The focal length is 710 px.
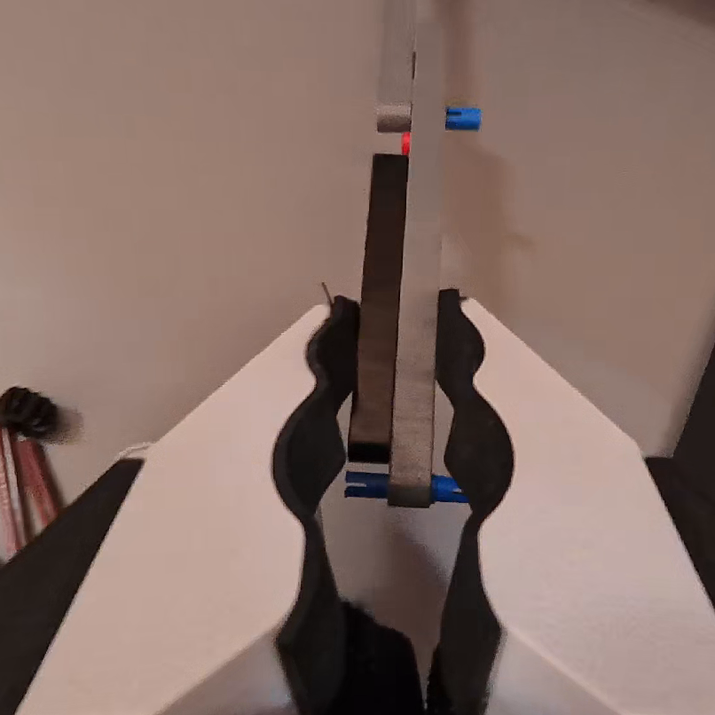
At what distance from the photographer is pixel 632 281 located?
207mm

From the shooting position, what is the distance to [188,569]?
0.079 metres

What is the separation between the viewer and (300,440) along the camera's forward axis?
0.101 m

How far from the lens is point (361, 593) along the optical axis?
17.1 cm

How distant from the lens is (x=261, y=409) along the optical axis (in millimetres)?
105

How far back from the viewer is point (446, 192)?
0.694 feet

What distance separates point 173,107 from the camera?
21.2cm

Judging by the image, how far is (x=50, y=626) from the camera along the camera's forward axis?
2.88 inches

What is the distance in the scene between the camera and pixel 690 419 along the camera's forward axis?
0.619 feet
